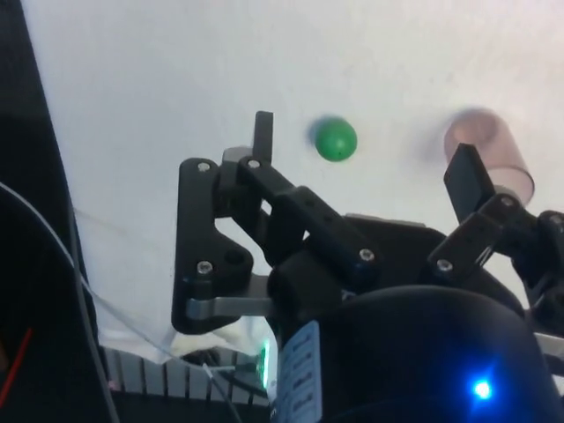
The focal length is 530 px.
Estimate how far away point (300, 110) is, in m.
0.551
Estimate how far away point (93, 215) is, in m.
0.679
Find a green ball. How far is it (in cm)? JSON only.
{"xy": [336, 137], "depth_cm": 53.8}
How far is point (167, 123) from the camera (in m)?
0.572
